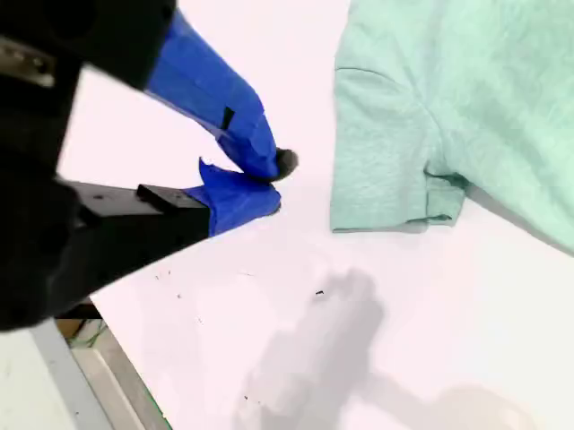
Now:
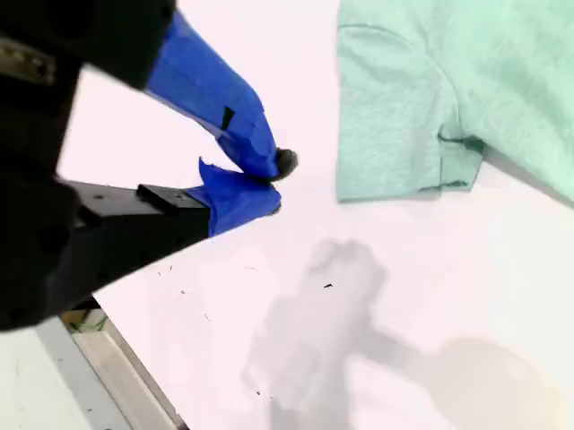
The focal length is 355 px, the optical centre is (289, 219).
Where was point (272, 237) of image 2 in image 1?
[268, 245]
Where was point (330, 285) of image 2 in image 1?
[322, 292]
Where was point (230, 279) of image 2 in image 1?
[225, 283]
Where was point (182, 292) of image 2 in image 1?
[178, 296]
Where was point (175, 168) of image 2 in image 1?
[181, 177]
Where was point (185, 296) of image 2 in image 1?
[180, 300]
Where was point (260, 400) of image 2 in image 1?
[249, 405]
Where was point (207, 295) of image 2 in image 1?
[202, 299]
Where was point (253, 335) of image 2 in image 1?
[244, 339]
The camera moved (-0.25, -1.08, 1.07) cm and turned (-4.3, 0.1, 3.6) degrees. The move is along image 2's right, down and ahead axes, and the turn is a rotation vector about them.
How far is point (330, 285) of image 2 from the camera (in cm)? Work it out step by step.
Match in image 1: (322, 292)
Lens distortion: small
With the camera's turn undone = (322, 292) rotated by (4.3, -0.1, -3.6) degrees = (325, 262)
Shift in y = 262 - 285 = -23 px
Pixels from centre = 262 - 219 = 43 px
Depth = (focal length · move down - pixels from centre · move ahead) / shift = (355 · (-1.08) - 43 · 1.07) / (-23) = (-383.4 - 46.01) / (-23) = -429.41 / (-23) = 18.7 cm
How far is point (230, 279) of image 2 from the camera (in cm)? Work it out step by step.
Match in image 1: (225, 283)
Lens distortion: small
With the camera's turn undone = (225, 283) rotated by (4.3, -0.1, -3.6) degrees = (228, 260)
Shift in y = 260 - 279 = -19 px
Pixels from centre = 260 - 219 = 41 px
Depth = (focal length · move down - pixels from centre · move ahead) / shift = (355 · (-1.08) - 41 · 1.07) / (-19) = (-383.4 - 43.87) / (-19) = -427.27 / (-19) = 22.5 cm
